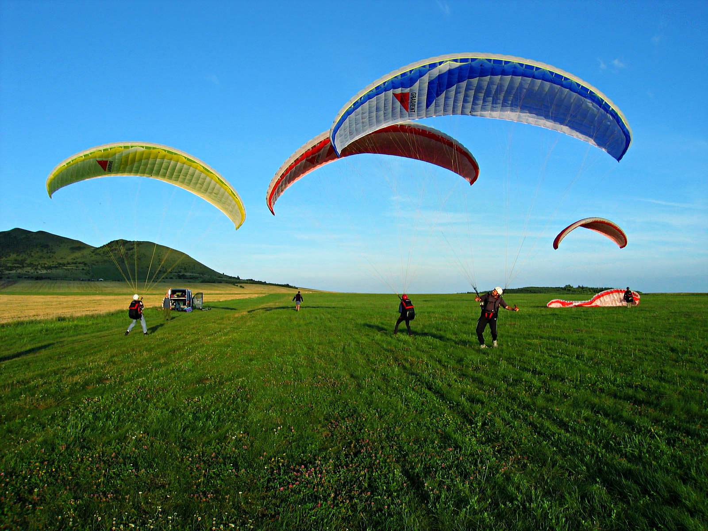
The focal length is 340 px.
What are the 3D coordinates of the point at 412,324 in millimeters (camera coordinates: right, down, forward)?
(3093, 3117, 17781)

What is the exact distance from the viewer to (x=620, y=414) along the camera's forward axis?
541 centimetres

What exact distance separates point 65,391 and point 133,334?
1009 cm

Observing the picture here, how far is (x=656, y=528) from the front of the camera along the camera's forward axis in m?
3.04

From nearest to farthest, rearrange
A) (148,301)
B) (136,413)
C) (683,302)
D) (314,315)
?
(136,413), (314,315), (683,302), (148,301)

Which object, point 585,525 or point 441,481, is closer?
point 585,525

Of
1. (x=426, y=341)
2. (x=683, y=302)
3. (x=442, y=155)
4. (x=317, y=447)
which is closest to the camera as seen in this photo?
(x=317, y=447)

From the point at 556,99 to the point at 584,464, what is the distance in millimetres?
9896

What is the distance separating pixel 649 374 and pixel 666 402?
2.20 metres

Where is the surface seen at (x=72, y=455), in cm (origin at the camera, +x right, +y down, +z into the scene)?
(-362, 244, 433)

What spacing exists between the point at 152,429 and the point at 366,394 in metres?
3.61

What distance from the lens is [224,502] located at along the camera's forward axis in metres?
3.43

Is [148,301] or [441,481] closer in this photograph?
[441,481]

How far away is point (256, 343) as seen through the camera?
12656 mm

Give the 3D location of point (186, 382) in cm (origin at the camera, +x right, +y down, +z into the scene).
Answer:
(-376, 262, 756)

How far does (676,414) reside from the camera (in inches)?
210

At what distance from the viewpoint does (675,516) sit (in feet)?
10.1

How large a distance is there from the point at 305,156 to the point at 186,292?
23.9 m

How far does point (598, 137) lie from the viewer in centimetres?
1059

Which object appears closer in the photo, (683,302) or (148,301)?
(683,302)

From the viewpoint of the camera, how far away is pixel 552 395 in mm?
6301

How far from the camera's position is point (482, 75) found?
9883 millimetres

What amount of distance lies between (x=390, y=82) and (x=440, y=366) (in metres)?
8.07
